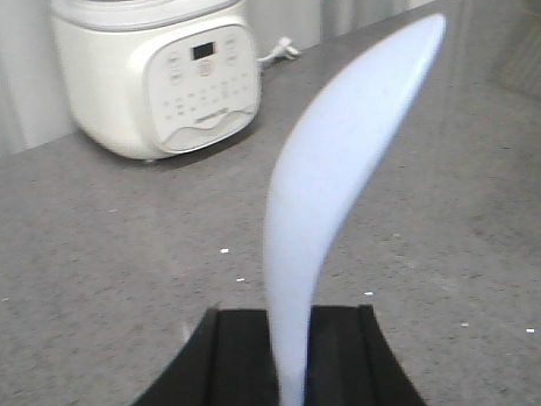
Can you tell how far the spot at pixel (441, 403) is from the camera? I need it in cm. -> around 40.4 cm
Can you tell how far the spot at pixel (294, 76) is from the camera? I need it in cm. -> around 88.2 cm
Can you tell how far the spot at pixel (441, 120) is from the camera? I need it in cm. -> around 74.6 cm
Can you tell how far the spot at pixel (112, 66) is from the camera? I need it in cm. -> around 60.2 cm
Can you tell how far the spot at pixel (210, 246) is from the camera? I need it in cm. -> around 56.0 cm
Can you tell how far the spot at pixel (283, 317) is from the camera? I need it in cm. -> around 9.4 cm
